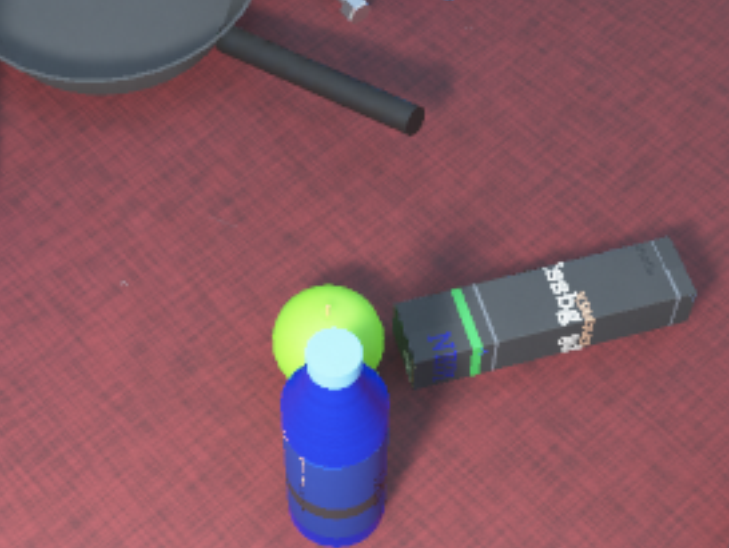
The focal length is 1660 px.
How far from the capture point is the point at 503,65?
1237 millimetres

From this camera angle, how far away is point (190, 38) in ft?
4.081

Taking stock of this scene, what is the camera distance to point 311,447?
0.923 meters

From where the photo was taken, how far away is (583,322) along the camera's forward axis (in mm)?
1080

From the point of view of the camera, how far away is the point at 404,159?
3.908 feet
